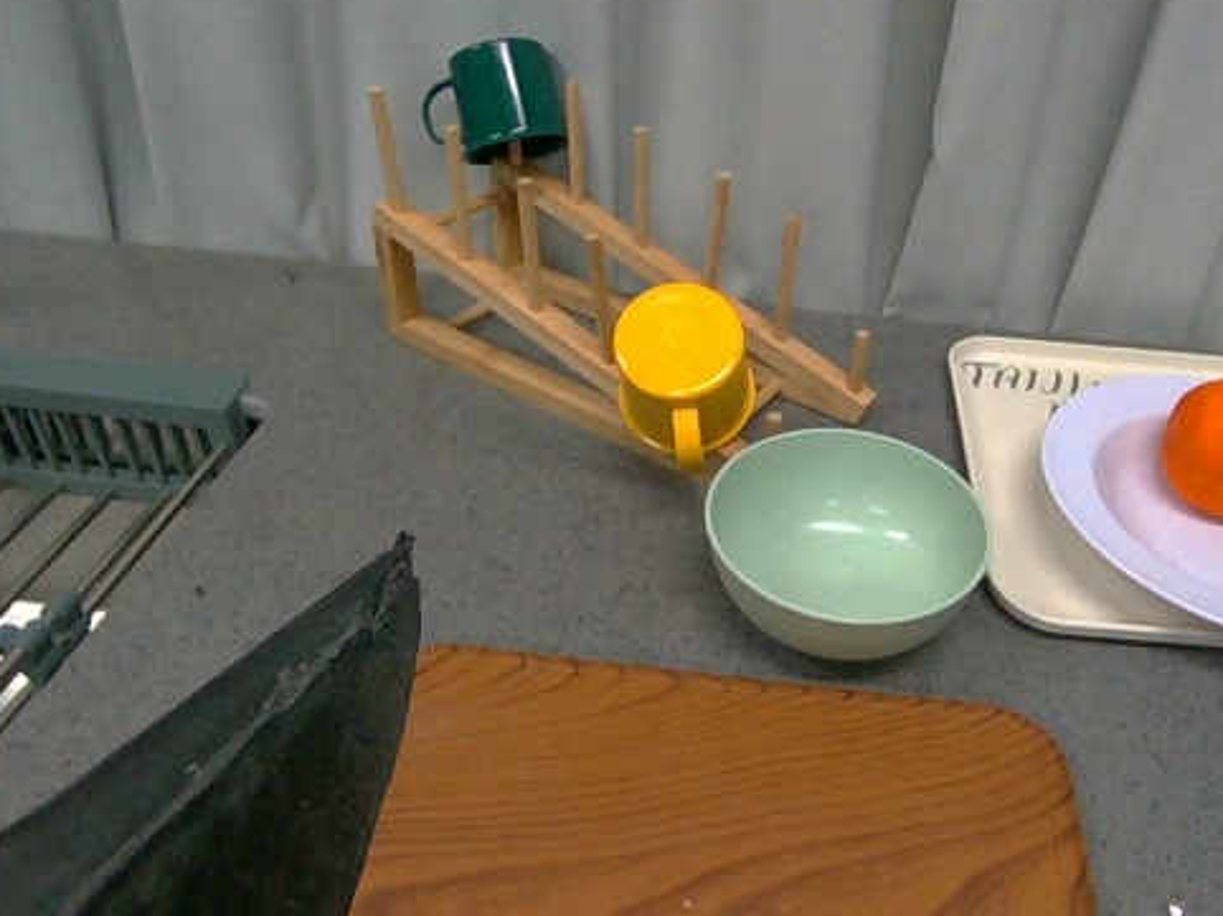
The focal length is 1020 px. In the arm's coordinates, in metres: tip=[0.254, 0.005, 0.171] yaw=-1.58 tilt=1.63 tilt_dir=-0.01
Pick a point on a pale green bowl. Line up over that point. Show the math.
Pale green bowl: pixel (843, 541)
Going straight down, the gripper lands: below the picture
Gap right in the picture: about 0.052 m
Gap up in the picture: about 0.365 m
Picture right, in the arm's axes = (cos(yaw), sin(yaw)) = (cos(-1.58), sin(-1.58)) = (-0.009, -1.000)
Picture up, in the arm's axes = (-sin(yaw), cos(yaw)) = (1.000, -0.009)
Move = gap right * picture right + gap up * picture up = 0.052 * (-0.009, -1.000) + 0.365 * (1.000, -0.009) = (0.365, -0.055) m
New position = tip + move = (0.254, 0.005) + (0.365, -0.055) = (0.619, -0.050) m
Distance to move = sqrt(0.365^2 + (-0.055)^2) = 0.369 m
Already lined up (within 0.02 m)? 0.369 >= 0.02, so no
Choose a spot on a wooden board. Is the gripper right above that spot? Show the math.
Wooden board: pixel (714, 833)
Going straight down, the gripper lands: below the picture
Gap right in the picture: about -0.013 m
Gap up in the picture: about 0.195 m
Picture right, in the arm's axes = (cos(yaw), sin(yaw)) = (cos(-1.58), sin(-1.58)) = (-0.009, -1.000)
Picture up, in the arm's axes = (-sin(yaw), cos(yaw)) = (1.000, -0.009)
Move = gap right * picture right + gap up * picture up = -0.013 * (-0.009, -1.000) + 0.195 * (1.000, -0.009) = (0.195, 0.011) m
New position = tip + move = (0.254, 0.005) + (0.195, 0.011) = (0.449, 0.016) m
Distance to move = sqrt(0.195^2 + 0.011^2) = 0.195 m
Lined up (within 0.02 m)? 0.195 >= 0.02, so no
